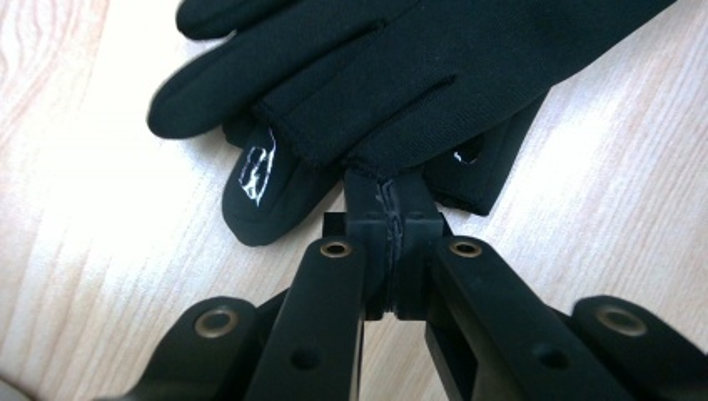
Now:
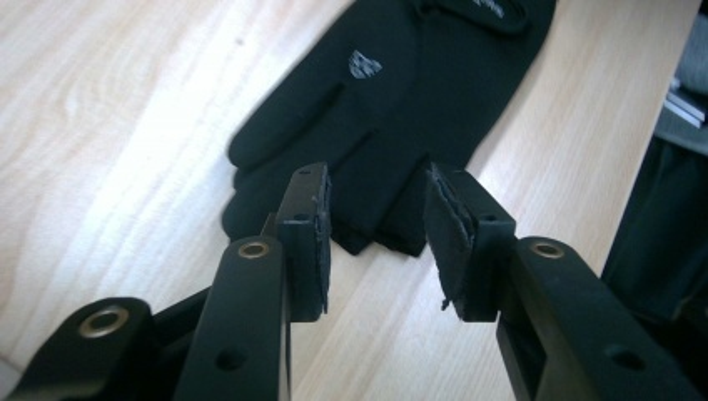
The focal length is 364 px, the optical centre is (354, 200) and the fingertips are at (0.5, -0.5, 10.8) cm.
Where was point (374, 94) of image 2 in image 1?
out of view
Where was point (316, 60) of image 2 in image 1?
out of view
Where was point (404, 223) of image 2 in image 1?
[461, 184]
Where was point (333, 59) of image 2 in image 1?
out of view
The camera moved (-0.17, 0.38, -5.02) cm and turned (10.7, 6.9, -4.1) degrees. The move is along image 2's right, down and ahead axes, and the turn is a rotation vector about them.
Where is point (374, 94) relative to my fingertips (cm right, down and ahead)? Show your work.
Match in image 1: out of view, so can't triangulate
Estimated depth: about 18.6 cm
Right of the camera = (x - centre x) * depth / focal length = (374 - 354) * 18.6 / 364 = 1.0 cm
Down from the camera = (y - centre y) * depth / focal length = (94 - 200) * 18.6 / 364 = -5.4 cm
From the fingertips = (right, down, depth) - fingertips = (1.0, -5.4, 18.6) - (0.5, -0.5, 10.8) = (0.5, -4.9, 7.8) cm
Would closing now pinch that exact spot? no
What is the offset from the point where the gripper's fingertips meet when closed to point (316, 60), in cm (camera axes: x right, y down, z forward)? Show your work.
Match in image 1: out of view, so can't triangulate
Estimated depth: about 19.0 cm
Right of the camera = (x - centre x) * depth / focal length = (316 - 354) * 19.0 / 364 = -2.0 cm
Down from the camera = (y - centre y) * depth / focal length = (60 - 200) * 19.0 / 364 = -7.3 cm
From the fingertips = (right, down, depth) - fingertips = (-2.0, -7.3, 19.0) - (0.5, -0.5, 10.8) = (-2.5, -6.8, 8.2) cm
Would closing now pinch that exact spot? no
